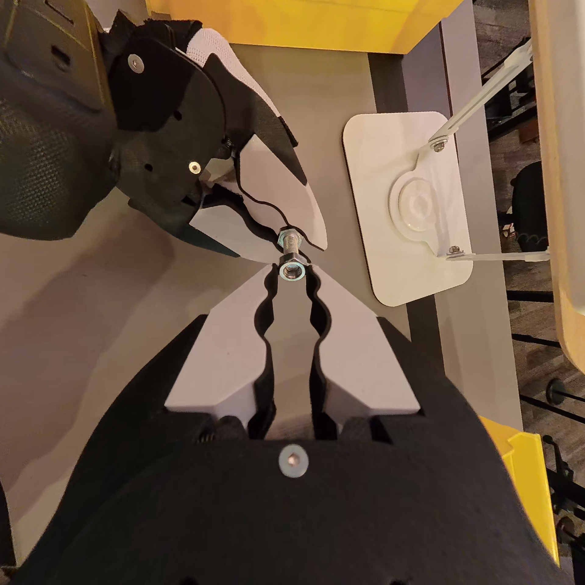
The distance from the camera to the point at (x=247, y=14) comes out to 21.2 centimeters.
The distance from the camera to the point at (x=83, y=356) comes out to 20.9 centimeters.
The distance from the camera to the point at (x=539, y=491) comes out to 24.4 centimeters.
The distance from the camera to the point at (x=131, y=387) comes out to 6.8 centimeters.
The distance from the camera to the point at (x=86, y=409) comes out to 21.1 centimeters.
